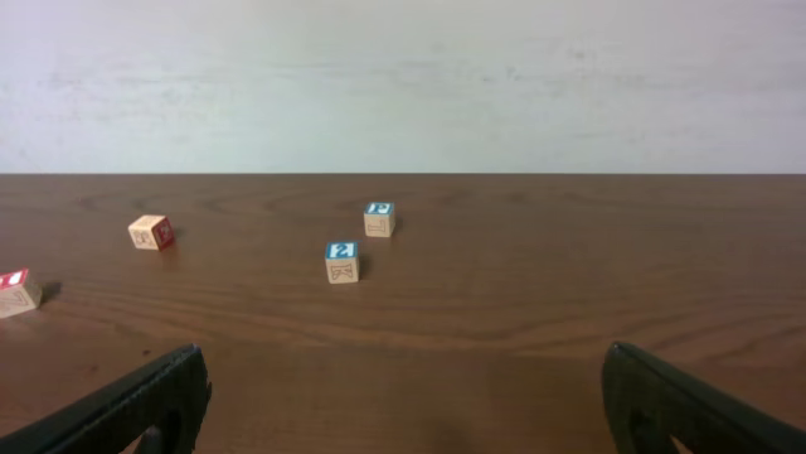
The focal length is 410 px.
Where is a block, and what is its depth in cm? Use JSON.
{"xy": [343, 251], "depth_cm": 40.2}
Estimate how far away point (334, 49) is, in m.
0.58
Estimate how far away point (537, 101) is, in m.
0.58
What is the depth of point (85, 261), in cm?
45.9
